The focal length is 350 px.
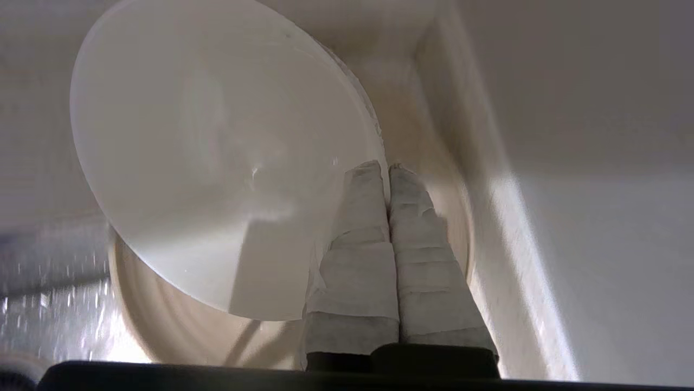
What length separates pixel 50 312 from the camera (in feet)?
1.165

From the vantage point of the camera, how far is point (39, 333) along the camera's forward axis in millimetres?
355

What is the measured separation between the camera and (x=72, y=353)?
0.357 metres

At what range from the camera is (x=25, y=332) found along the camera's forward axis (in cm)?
35.3

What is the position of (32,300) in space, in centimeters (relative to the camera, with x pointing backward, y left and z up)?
(-35.0, 32.1, -10.4)

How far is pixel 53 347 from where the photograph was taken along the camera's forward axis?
355mm

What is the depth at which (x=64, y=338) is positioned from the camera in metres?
0.358

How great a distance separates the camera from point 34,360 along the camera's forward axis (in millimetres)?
350

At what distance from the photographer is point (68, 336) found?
359mm

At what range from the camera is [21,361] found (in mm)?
348
